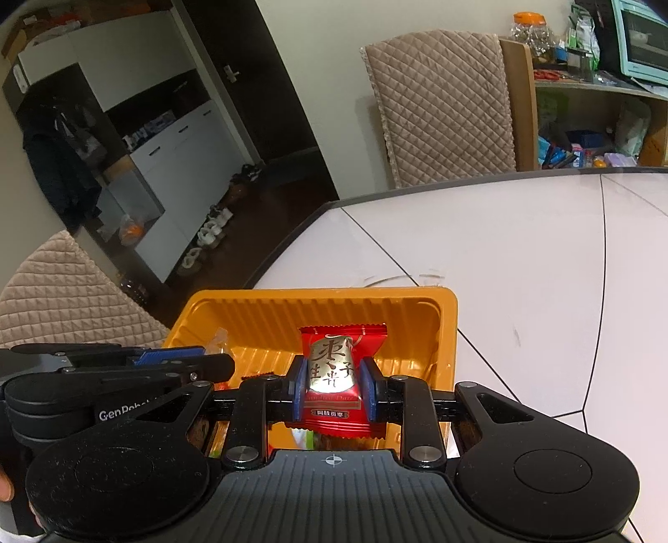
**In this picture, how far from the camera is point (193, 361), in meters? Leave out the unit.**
0.167

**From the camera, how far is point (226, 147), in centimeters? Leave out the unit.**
256.9

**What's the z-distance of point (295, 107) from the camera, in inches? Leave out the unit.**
96.3

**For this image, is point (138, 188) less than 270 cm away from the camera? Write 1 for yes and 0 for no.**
1

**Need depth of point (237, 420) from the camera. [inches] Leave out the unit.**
2.8

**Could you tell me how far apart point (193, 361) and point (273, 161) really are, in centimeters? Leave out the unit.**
308.1

